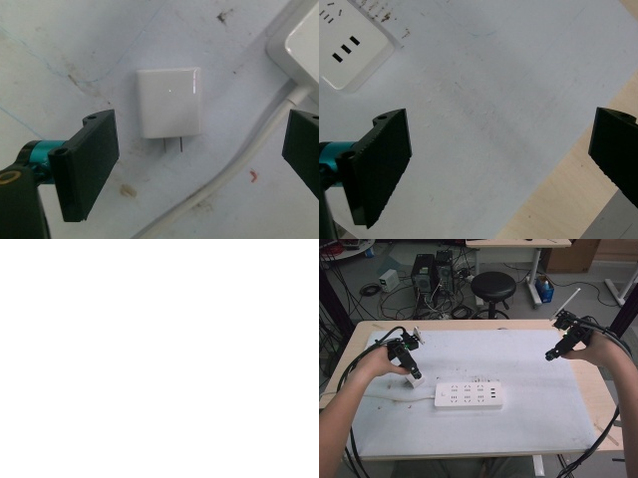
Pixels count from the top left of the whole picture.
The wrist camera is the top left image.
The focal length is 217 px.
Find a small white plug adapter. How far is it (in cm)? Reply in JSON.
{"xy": [170, 103], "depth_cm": 14.9}
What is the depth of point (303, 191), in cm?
19.5
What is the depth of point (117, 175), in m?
0.19
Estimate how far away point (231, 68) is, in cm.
17.2
